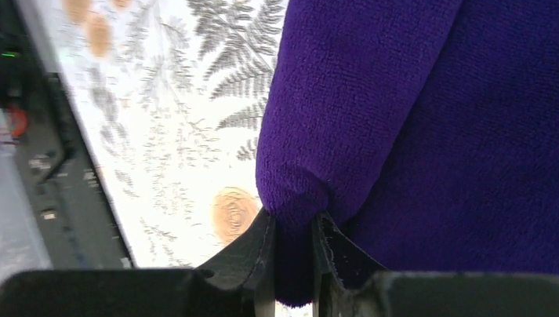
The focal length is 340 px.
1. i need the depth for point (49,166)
The camera is 308 mm from point (49,166).
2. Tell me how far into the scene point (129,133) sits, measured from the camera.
It's about 253 mm away.
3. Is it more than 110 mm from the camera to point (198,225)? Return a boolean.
true
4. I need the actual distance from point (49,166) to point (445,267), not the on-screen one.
They're about 325 mm apart.
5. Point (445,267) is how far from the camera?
131 mm or so.
